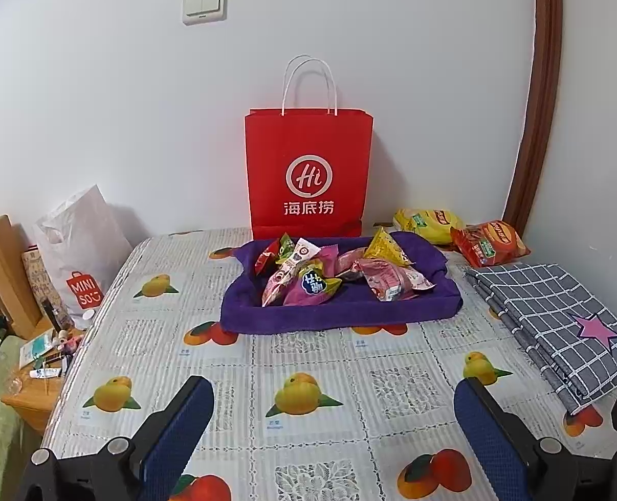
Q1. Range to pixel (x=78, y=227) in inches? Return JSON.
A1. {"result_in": 20.5}

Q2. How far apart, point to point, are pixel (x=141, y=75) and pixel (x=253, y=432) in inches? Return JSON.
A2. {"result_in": 27.1}

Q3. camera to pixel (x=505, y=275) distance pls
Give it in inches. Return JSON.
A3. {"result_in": 20.4}

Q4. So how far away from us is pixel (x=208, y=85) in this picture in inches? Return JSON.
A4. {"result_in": 22.2}

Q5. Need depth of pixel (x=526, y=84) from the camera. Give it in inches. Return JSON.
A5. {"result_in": 23.2}

